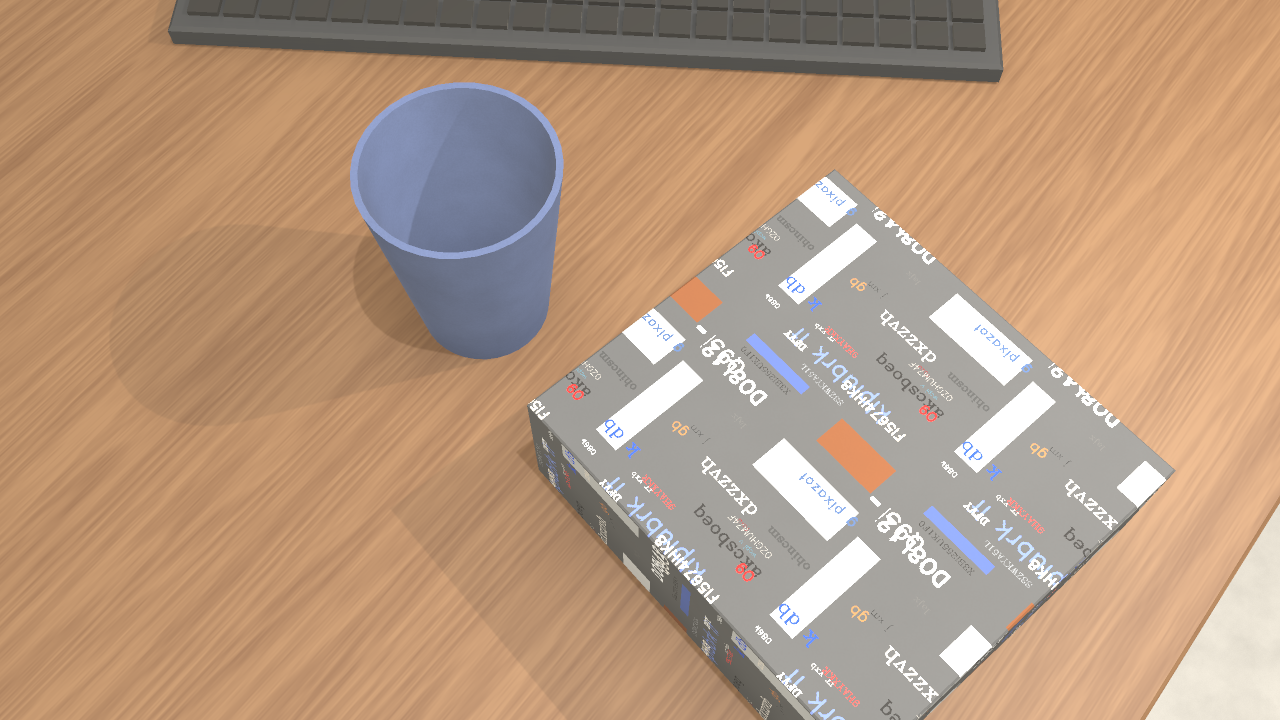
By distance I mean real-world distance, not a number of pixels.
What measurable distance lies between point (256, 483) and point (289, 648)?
0.08m

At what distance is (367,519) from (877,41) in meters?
0.35

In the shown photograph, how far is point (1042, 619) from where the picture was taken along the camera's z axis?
0.58 m

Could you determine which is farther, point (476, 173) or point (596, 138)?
point (596, 138)

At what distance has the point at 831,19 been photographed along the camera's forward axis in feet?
2.31

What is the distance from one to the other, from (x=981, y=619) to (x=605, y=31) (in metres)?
0.36

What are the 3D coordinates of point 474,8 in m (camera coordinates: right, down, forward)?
(-0.087, -0.185, 0.712)

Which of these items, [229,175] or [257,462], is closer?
[257,462]

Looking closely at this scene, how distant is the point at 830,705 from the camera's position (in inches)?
19.35

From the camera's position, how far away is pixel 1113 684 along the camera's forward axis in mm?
565

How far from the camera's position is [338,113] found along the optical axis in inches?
27.50

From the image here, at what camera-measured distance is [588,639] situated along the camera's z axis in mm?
574

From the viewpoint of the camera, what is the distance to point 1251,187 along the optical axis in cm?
67.6

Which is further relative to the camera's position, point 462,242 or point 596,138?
point 596,138

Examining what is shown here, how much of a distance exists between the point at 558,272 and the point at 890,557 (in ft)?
0.74

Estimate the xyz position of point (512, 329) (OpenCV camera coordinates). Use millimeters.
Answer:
(-57, -14, 610)

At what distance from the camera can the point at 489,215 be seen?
63.4cm

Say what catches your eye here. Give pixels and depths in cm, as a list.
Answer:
- box (839,465): 53.4 cm
